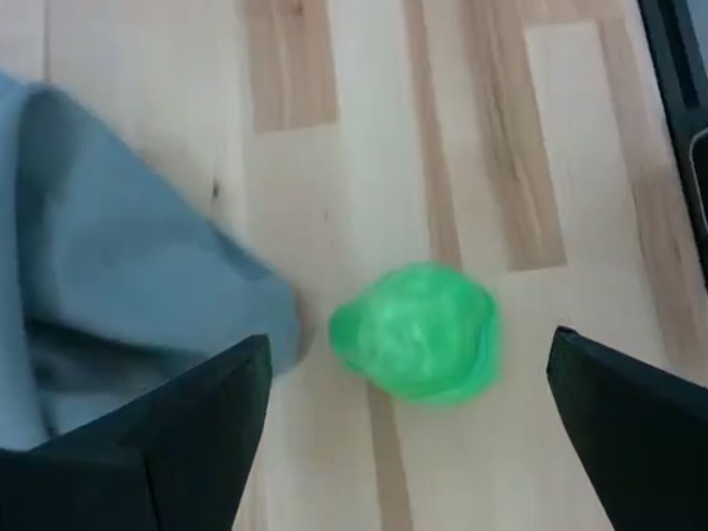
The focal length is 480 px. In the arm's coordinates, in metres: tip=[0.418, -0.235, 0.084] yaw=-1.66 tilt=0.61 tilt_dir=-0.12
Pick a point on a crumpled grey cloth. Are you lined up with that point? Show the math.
Crumpled grey cloth: pixel (49, 295)
Spot straight below the gripper: (392, 366)
Error right in the image: about -0.106 m
Error up in the image: about 0.021 m
Image right, in the arm's axes = (cos(yaw), sin(yaw)) = (cos(-1.66), sin(-1.66)) = (-0.089, -0.996)
Image up, in the arm's axes = (-sin(yaw), cos(yaw)) = (0.996, -0.089)
Move = error right * image right + error up * image up = -0.106 * (-0.089, -0.996) + 0.021 * (0.996, -0.089) = (0.030, 0.104) m
New position = tip + move = (0.418, -0.235) + (0.030, 0.104) = (0.448, -0.131) m
Distance to move = sqrt(0.030^2 + 0.104^2) = 0.108 m
Lined up (within 0.02 m)? 0.108 >= 0.02, so no
